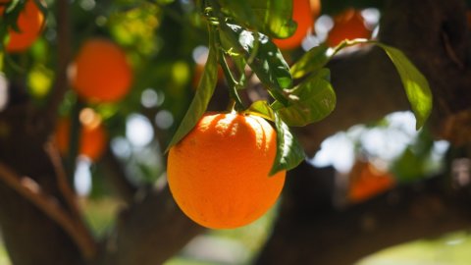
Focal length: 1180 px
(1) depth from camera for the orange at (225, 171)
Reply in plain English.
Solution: The distance from the camera to the orange at (225, 171) is 742 millimetres.
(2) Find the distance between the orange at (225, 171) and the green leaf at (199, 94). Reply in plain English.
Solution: The direct distance between the orange at (225, 171) and the green leaf at (199, 94) works out to 51 millimetres.
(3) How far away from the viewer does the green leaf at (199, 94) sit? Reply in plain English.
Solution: The z-distance from the camera to the green leaf at (199, 94) is 742 millimetres.
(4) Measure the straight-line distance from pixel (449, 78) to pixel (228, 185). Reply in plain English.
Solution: The estimated distance from pixel (228, 185) to pixel (449, 78) is 282 millimetres.
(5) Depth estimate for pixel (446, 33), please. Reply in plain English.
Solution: Measured from the camera, pixel (446, 33) is 963 millimetres away.
